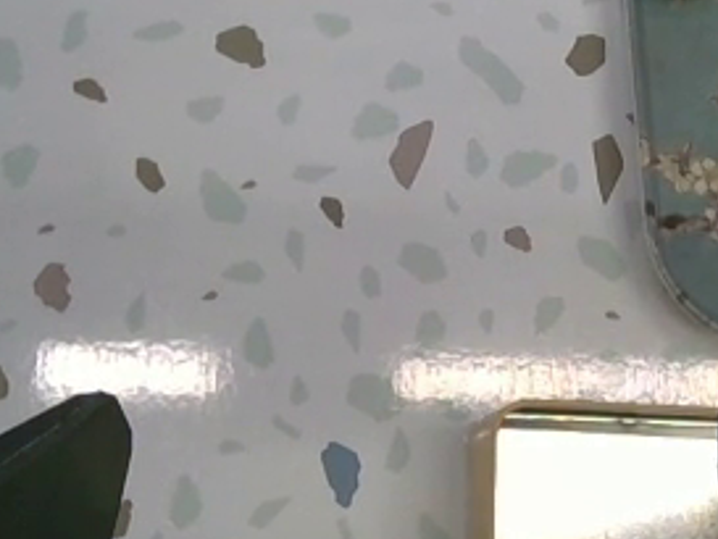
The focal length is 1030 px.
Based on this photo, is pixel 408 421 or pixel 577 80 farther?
pixel 577 80

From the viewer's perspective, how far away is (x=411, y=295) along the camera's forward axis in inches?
14.31

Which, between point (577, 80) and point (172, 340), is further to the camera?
point (577, 80)

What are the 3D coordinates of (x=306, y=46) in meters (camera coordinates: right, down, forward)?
(-0.019, -0.082, 0.380)

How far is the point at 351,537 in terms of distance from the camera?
0.346 meters

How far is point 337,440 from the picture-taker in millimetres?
353

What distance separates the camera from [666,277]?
362 mm

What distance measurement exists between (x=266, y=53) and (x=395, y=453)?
0.496ft

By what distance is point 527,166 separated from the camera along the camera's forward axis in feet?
1.231

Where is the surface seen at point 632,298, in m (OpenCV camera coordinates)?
(0.100, 0.011, 0.366)

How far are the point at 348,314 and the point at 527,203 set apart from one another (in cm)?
7.7

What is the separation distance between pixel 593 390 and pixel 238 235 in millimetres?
137

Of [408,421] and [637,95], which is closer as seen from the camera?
[408,421]

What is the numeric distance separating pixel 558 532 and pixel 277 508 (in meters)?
0.096

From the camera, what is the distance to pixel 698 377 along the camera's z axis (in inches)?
14.25

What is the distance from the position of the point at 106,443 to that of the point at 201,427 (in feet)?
0.685

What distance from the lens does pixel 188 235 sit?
0.365 m

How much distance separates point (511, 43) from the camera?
1.262ft

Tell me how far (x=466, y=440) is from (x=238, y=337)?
0.282 ft

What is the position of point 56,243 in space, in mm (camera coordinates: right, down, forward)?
(-102, -9, 362)

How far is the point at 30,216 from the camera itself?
364 mm
